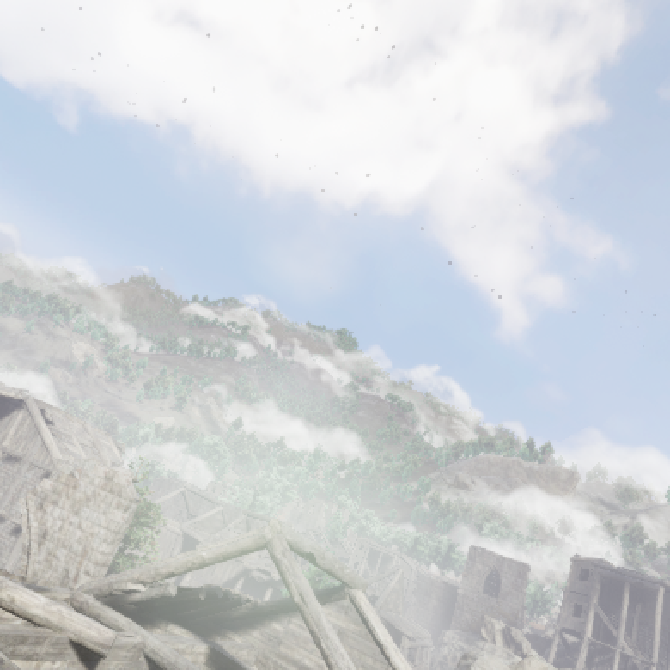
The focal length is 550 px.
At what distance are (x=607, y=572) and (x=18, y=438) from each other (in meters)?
44.1

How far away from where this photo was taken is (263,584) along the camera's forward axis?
3972 cm

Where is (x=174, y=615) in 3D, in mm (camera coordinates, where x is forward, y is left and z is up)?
(15724, 4707, -8099)

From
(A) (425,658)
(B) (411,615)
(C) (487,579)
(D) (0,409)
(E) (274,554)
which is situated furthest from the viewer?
(C) (487,579)

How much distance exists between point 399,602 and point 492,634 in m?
8.30

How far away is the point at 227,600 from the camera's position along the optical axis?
14.6 m

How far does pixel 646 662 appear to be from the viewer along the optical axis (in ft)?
134

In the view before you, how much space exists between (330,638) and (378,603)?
29.6 meters

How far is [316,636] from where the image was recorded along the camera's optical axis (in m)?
10.6

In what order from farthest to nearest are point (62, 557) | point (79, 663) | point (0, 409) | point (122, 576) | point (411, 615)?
point (411, 615)
point (0, 409)
point (62, 557)
point (122, 576)
point (79, 663)

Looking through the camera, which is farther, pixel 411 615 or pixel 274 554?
pixel 411 615

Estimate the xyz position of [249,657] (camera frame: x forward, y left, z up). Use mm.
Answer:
(14917, 2379, -8702)

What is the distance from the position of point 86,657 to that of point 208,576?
33614 millimetres

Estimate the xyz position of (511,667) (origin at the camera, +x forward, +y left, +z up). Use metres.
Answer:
(23.34, -7.03, -13.56)

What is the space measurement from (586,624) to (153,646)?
43203 mm

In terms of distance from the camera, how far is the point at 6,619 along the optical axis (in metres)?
11.1

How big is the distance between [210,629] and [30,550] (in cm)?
564

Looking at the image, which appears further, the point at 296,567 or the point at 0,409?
the point at 0,409

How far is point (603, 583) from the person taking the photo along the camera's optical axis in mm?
50197

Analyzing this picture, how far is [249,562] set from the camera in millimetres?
38392

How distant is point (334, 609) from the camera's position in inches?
609

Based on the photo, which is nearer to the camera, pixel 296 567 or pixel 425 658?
pixel 296 567

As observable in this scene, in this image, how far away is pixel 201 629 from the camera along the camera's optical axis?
53.2 feet
